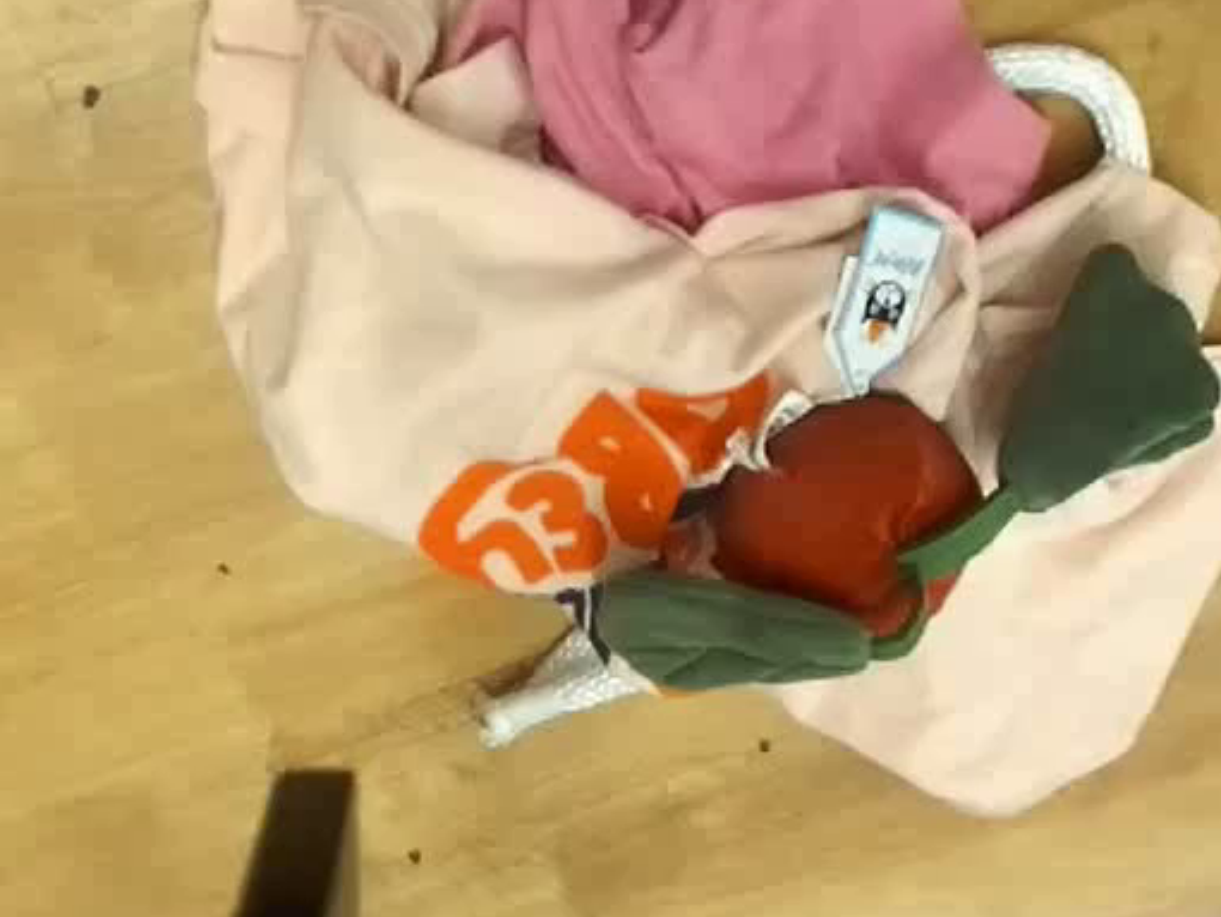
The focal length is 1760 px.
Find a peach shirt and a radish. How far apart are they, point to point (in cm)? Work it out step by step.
Peach shirt: pixel (484, 281), depth: about 49.3 cm
Radish: pixel (846, 499), depth: about 50.7 cm
Difference across the image: about 12.0 cm
Depth difference = 50.7 - 49.3 = 1.4 cm
Straight-line distance = sqrt(difference across the image^2 + depth difference^2) = sqrt(12.0^2 + 1.4^2) = 12.1 cm
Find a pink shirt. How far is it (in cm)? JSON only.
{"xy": [762, 65], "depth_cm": 50.6}
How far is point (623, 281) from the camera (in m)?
0.498
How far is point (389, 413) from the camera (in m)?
0.512
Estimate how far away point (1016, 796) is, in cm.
64.9
